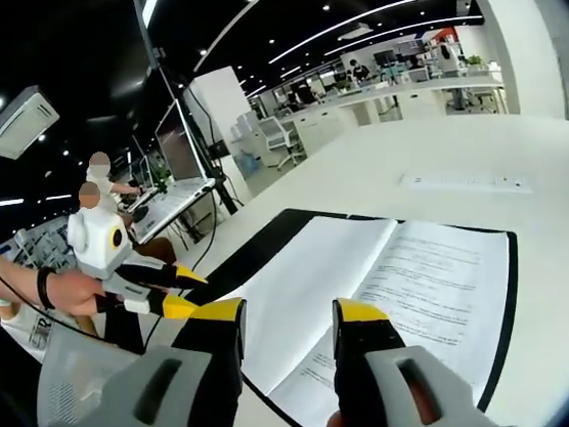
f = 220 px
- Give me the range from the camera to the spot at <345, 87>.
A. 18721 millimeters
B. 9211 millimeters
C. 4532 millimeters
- C. 4532 millimeters
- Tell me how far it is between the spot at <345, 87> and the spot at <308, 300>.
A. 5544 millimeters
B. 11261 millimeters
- A. 5544 millimeters
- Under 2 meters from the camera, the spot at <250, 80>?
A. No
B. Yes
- A. No
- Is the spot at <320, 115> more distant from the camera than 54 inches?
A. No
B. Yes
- B. Yes
